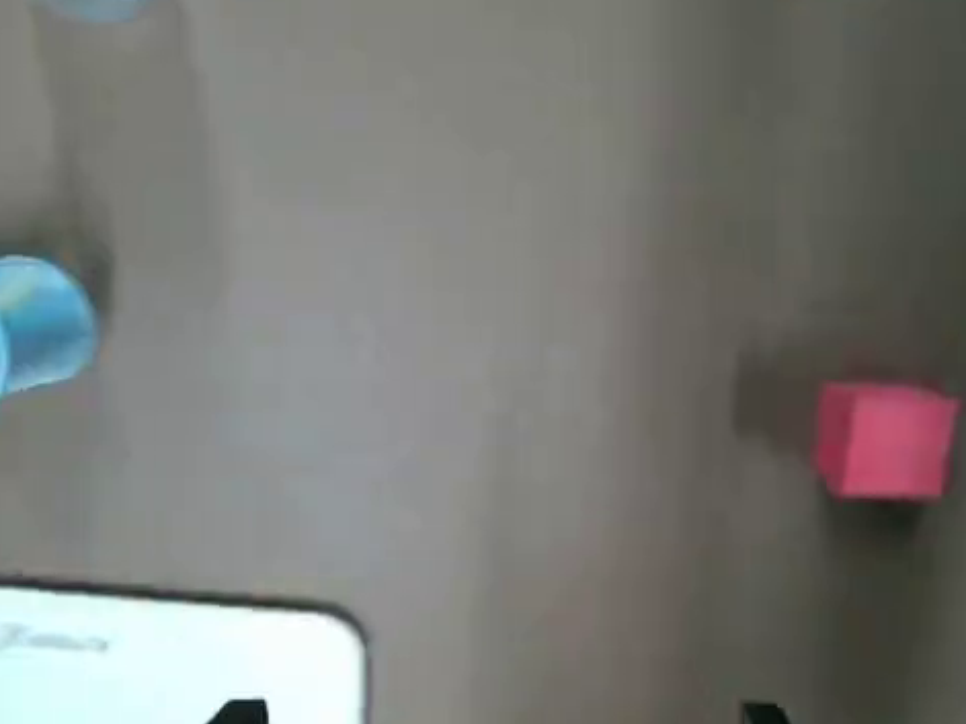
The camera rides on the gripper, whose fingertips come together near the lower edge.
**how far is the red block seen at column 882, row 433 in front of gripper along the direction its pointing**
Around 32.4 cm to go.

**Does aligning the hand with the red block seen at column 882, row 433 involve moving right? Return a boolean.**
True

